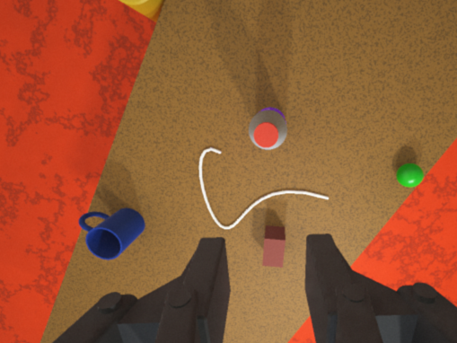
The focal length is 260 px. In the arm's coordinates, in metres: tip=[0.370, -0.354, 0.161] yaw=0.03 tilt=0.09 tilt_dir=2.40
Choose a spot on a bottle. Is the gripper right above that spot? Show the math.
Bottle: pixel (267, 129)
Where the gripper would land: (276, 140)
Offset right in the picture ~ -0.012 m
Offset up in the picture ~ 0.013 m
Picture right, in the arm's axes = (cos(yaw), sin(yaw)) = (cos(0.03), sin(0.03)) = (1.000, 0.030)
Picture up, in the arm's axes = (-sin(yaw), cos(yaw)) = (-0.030, 1.000)
Move = offset right * picture right + offset up * picture up = -0.012 * (1.000, 0.030) + 0.013 * (-0.030, 1.000) = (-0.012, 0.013) m
New position = tip + move = (0.370, -0.354) + (-0.012, 0.013) = (0.358, -0.341) m
Length of the move = sqrt((-0.012)**2 + 0.013**2) = 0.018 m
Lined up (within 0.02 m)? 0.018 < 0.02, so yes
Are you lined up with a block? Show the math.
Block: pixel (274, 246)
Where the gripper would land: (276, 140)
Offset right in the picture ~ -0.010 m
Offset up in the picture ~ -0.217 m
Picture right, in the arm's axes = (cos(yaw), sin(yaw)) = (cos(0.03), sin(0.03)) = (1.000, 0.030)
Picture up, in the arm's axes = (-sin(yaw), cos(yaw)) = (-0.030, 1.000)
Move = offset right * picture right + offset up * picture up = -0.010 * (1.000, 0.030) + (-0.217) * (-0.030, 1.000) = (-0.003, -0.217) m
New position = tip + move = (0.370, -0.354) + (-0.003, -0.217) = (0.367, -0.571) m
Length of the move = sqrt((-0.003)**2 + (-0.217)**2) = 0.217 m
Lined up (within 0.02 m)? 0.217 >= 0.02, so no
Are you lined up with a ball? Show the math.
Ball: pixel (409, 175)
Where the gripper would land: (276, 140)
Offset right in the picture ~ 0.225 m
Offset up in the picture ~ -0.085 m
Picture right, in the arm's axes = (cos(yaw), sin(yaw)) = (cos(0.03), sin(0.03)) = (1.000, 0.030)
Picture up, in the arm's axes = (-sin(yaw), cos(yaw)) = (-0.030, 1.000)
Move = offset right * picture right + offset up * picture up = 0.225 * (1.000, 0.030) + (-0.085) * (-0.030, 1.000) = (0.228, -0.078) m
New position = tip + move = (0.370, -0.354) + (0.228, -0.078) = (0.598, -0.432) m
Length of the move = sqrt(0.228**2 + (-0.078)**2) = 0.241 m
Lined up (within 0.02 m)? 0.241 >= 0.02, so no
